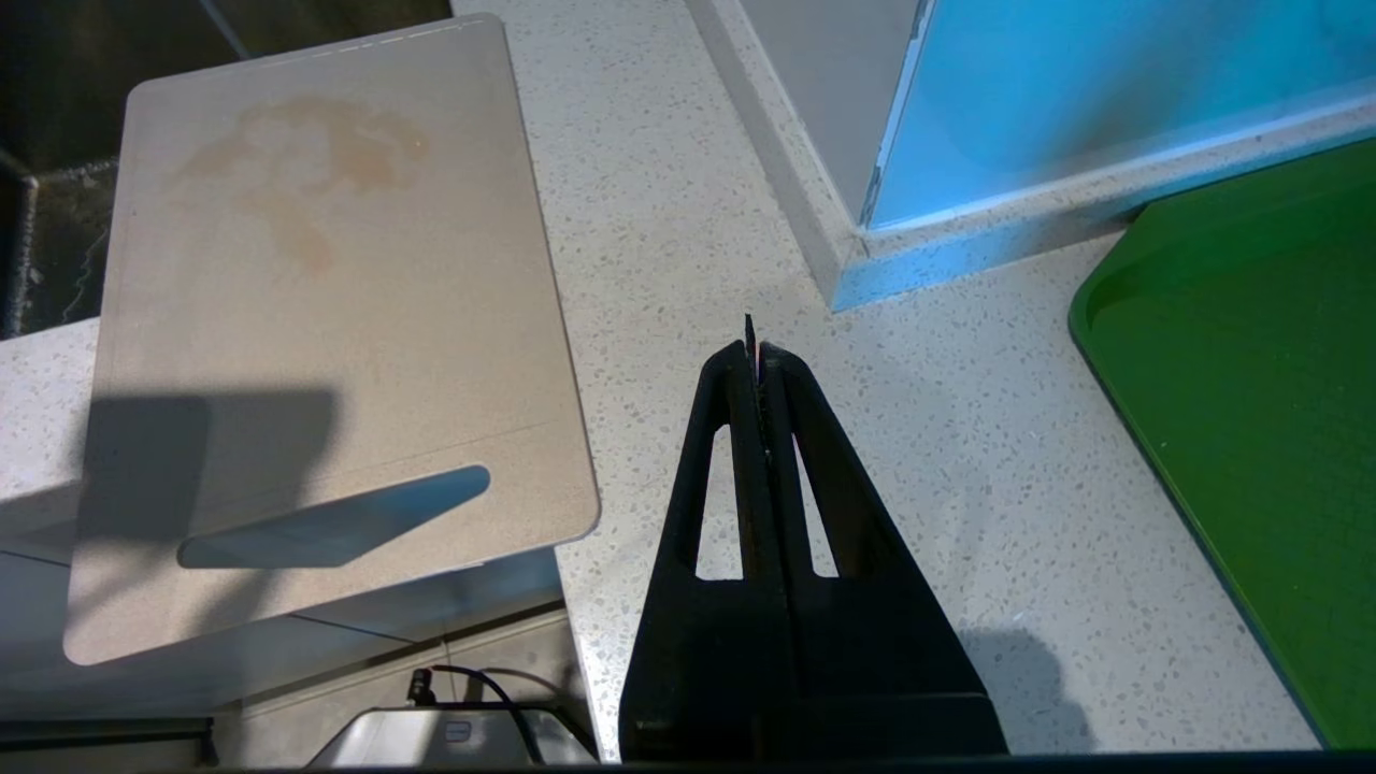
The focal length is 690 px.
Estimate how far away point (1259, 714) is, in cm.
29.2
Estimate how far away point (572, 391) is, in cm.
36.4
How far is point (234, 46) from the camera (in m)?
0.668
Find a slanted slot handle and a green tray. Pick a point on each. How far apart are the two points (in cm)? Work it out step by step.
Slanted slot handle: at (333, 520), depth ≈ 34.5 cm
Green tray: at (1257, 410), depth ≈ 34.6 cm
Gap across the image ≈ 47.0 cm
Depth gap = 34.6 − 34.5 = 0.1 cm
Distance = √(gap across the image² + depth gap²) = √(47.0² + 0.1²) = 47.0 cm
